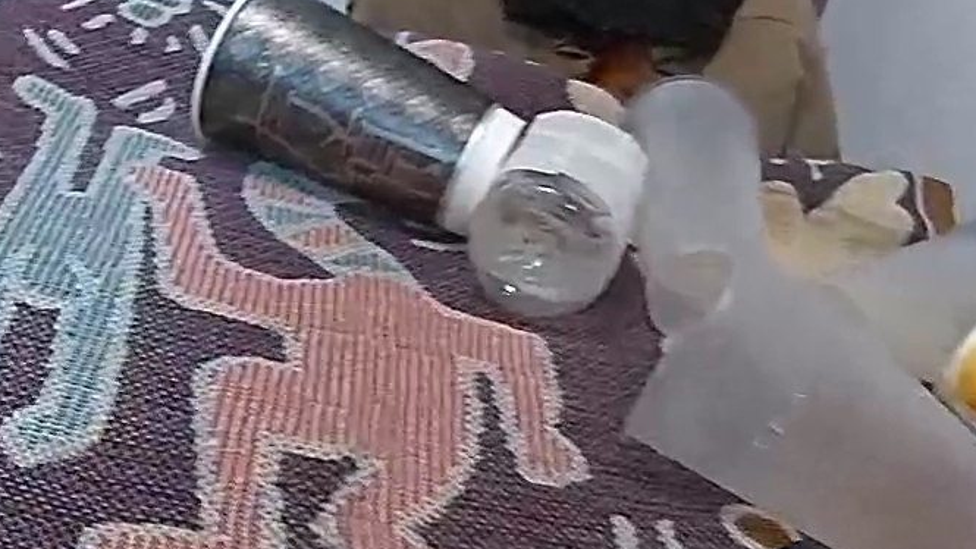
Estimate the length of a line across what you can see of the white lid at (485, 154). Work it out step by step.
Real span ≈ 5.9 cm
Edges: (447, 228), (508, 111)
Apparent span = √((508 - 447)² + (228 - 111)²) = 132 px
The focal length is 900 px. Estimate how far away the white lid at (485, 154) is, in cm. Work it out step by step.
Depth = focal length × real span / apparent span = 900 × 5.9 / 132 = 40.2 cm
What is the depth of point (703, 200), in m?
0.418
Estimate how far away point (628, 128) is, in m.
0.475
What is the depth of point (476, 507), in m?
0.277
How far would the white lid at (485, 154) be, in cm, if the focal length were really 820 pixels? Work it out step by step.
Depth = focal length × real span / apparent span = 820 × 5.9 / 132 = 36.7 cm
